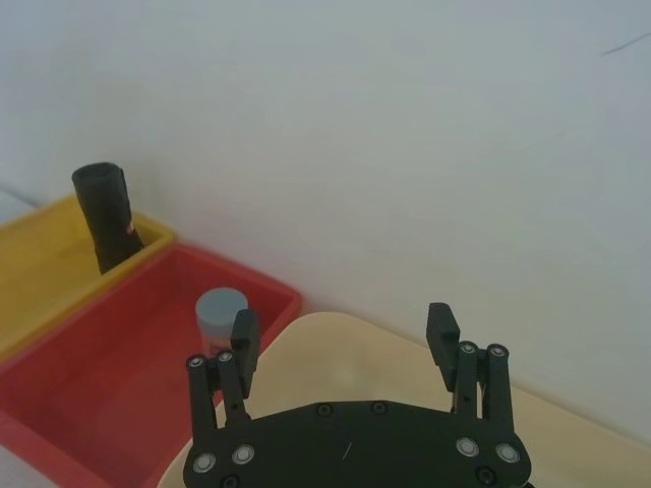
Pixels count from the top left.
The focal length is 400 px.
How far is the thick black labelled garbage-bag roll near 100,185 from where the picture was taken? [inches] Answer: 15.6 in
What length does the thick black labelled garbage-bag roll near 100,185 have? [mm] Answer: 111 mm
